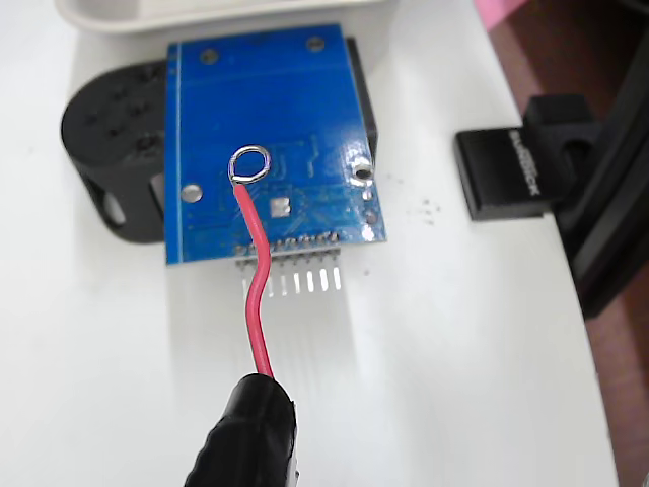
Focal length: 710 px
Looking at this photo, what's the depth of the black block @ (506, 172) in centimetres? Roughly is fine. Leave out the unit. 36
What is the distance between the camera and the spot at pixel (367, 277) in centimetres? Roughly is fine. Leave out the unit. 35
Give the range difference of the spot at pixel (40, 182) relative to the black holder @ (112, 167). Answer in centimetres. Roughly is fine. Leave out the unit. 8
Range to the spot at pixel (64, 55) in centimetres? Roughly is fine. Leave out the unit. 43
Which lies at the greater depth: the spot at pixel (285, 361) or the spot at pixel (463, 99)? spot at pixel (463, 99)
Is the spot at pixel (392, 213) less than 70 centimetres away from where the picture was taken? yes
